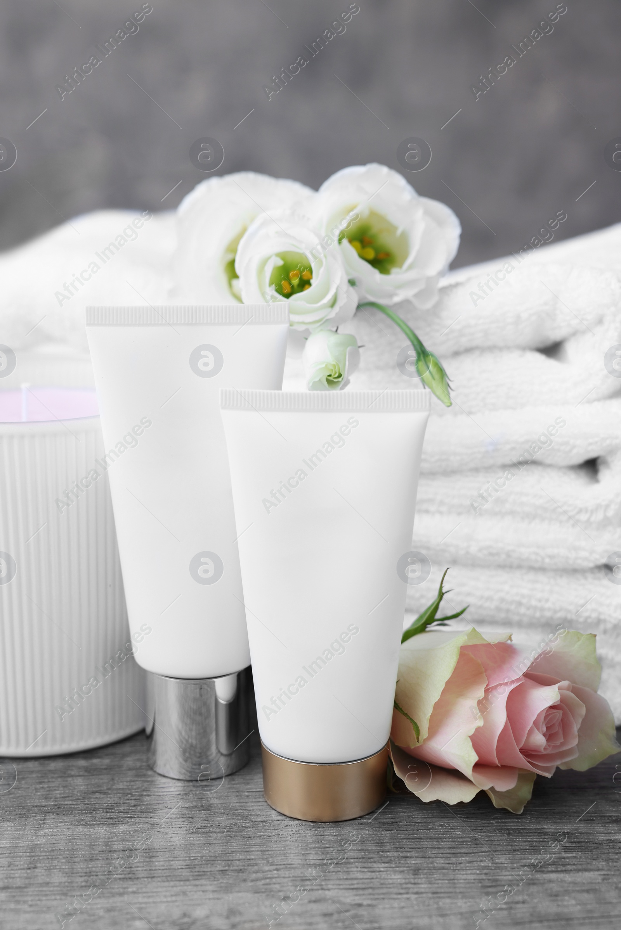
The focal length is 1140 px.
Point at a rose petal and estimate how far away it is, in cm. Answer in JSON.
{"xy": [459, 784], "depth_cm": 33.6}
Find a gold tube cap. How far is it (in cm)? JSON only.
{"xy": [324, 787], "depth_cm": 33.0}
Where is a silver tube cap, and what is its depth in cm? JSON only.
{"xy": [198, 725], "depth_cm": 35.7}
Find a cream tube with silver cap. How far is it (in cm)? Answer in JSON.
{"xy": [183, 513], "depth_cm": 34.0}
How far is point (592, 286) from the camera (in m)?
0.38
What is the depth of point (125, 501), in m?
0.35
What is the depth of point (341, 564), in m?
0.32
